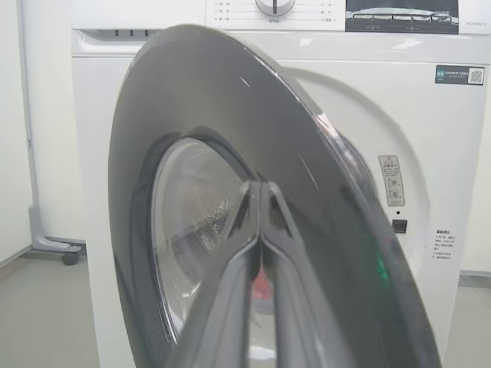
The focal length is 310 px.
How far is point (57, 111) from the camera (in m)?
0.94
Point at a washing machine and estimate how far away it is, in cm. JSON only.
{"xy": [337, 89], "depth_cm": 40.5}
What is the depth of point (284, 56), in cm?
38.6
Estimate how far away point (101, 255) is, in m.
0.45
